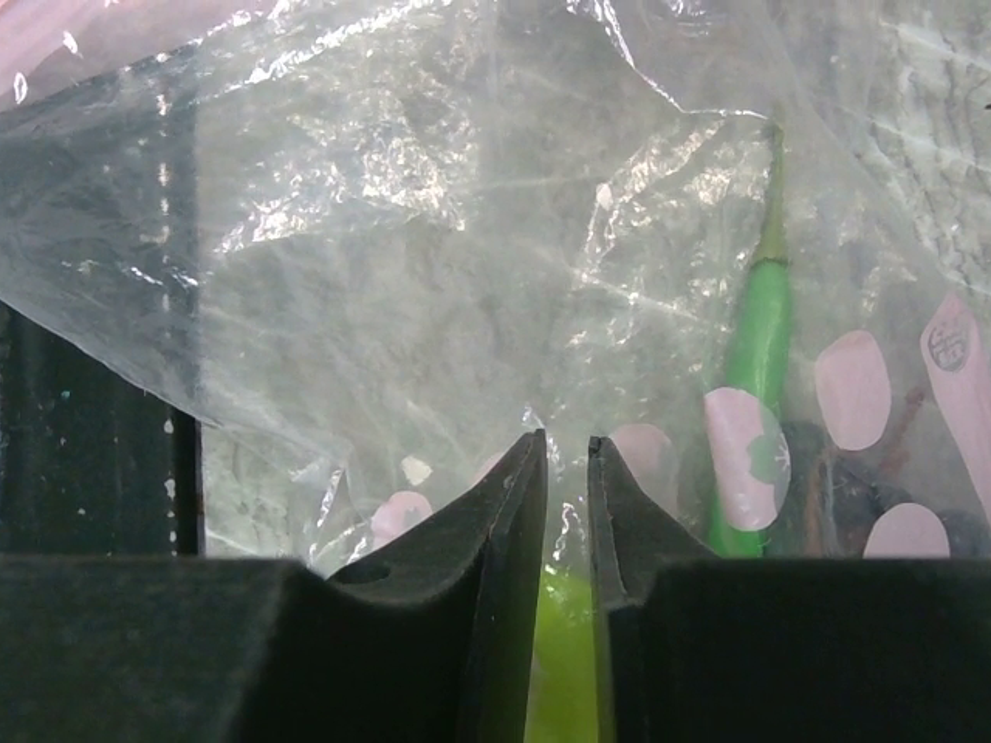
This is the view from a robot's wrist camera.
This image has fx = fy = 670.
<question>Lateral shift needed to align the end effector with the long green plastic pepper at column 762, row 333?</question>
<answer>My estimate is 5.9 cm to the right.</answer>
<question>How deep is the long green plastic pepper at column 762, row 333 relative to the fingertips, in the gripper's pointing direction?</question>
<answer>6.0 cm ahead.</answer>
